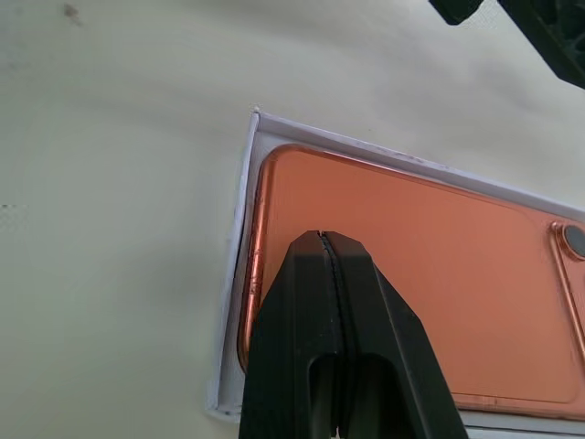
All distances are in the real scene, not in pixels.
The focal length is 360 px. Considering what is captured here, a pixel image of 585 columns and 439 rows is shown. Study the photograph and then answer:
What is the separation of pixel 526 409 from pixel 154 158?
136 mm

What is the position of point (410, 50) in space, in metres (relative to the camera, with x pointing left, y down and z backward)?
(-0.065, -0.089, -0.188)

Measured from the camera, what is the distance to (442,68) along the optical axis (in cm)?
19.1

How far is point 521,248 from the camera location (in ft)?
0.448

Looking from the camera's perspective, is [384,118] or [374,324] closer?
[374,324]

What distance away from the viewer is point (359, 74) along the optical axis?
0.167 m

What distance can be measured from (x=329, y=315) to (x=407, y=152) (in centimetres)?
10.4

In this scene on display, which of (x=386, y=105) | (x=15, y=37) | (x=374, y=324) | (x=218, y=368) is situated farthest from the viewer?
(x=386, y=105)

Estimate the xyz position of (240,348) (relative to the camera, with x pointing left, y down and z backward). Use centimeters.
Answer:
(1.2, 3.3, -9.1)

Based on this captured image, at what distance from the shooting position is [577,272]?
0.140m

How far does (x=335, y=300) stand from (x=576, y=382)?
10.9 centimetres

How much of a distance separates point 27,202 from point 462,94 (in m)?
0.195

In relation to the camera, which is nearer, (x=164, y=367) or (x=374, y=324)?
(x=374, y=324)

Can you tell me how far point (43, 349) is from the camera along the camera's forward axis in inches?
3.48

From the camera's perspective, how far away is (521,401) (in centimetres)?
10.4

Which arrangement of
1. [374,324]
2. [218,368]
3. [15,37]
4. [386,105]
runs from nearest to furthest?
[374,324] < [218,368] < [15,37] < [386,105]

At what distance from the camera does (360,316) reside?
0.063m

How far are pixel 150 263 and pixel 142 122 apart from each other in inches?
1.97

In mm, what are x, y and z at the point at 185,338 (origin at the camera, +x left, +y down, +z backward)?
(27, 32, -96)

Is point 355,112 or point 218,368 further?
point 355,112

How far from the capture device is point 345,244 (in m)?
0.084

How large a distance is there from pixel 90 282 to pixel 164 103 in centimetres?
6.5

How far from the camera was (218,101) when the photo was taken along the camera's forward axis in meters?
0.132
